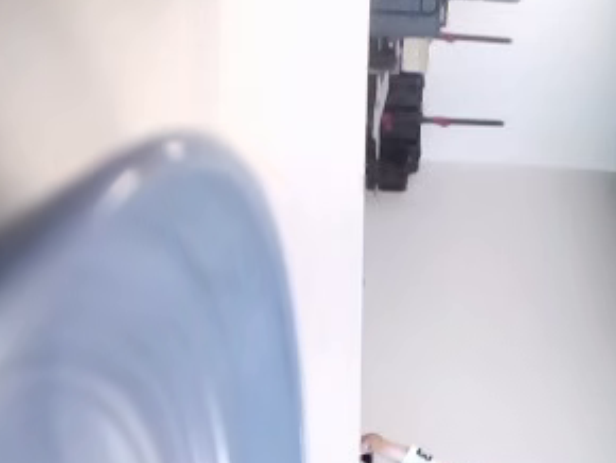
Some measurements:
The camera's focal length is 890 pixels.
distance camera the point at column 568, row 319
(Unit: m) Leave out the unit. 4.15
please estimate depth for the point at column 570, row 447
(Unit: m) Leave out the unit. 3.59
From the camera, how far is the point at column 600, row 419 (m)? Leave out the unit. 3.70
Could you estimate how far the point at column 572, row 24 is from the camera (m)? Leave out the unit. 4.69
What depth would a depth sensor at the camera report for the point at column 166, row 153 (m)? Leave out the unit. 0.19
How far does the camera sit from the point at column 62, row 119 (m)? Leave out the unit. 0.13
